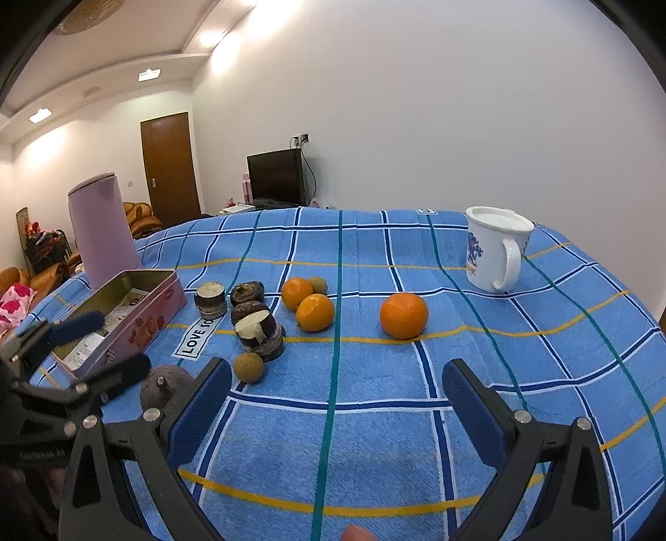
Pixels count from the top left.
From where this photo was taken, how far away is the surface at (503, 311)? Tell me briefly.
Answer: The surface at (503, 311) has a depth from the camera of 0.257m.
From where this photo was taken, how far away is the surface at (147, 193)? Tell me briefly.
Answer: The surface at (147, 193) has a depth from the camera of 3.140m.
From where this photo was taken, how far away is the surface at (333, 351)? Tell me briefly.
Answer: The surface at (333, 351) has a depth from the camera of 0.228m.
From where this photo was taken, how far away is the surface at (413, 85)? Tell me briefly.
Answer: The surface at (413, 85) has a depth from the camera of 0.997m.
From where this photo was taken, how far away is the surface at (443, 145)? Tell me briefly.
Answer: The surface at (443, 145) has a depth from the camera of 1.062m.
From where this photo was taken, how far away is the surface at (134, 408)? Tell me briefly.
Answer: The surface at (134, 408) has a depth from the camera of 0.157m.
